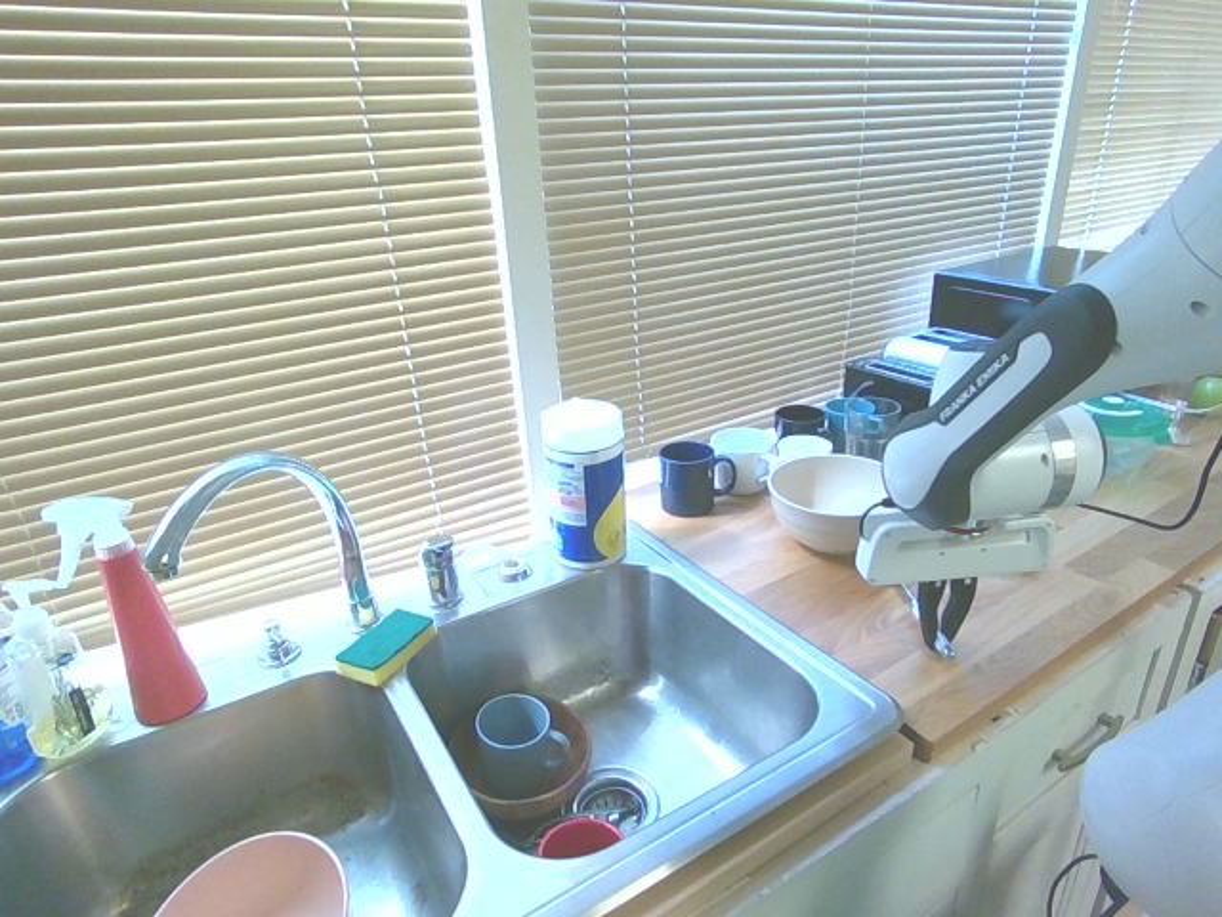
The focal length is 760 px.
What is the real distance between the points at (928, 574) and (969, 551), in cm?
4.6
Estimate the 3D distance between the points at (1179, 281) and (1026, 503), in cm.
23.3
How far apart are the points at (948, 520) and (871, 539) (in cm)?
16.0
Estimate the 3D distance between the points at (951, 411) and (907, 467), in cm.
6.4
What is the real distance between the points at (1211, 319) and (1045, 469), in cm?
19.8
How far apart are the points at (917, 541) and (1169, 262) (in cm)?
39.1
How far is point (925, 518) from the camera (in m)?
0.626
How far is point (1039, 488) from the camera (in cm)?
61.4
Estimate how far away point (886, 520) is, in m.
0.767
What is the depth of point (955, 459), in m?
0.579
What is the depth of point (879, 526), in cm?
76.5
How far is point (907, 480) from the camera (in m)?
0.623
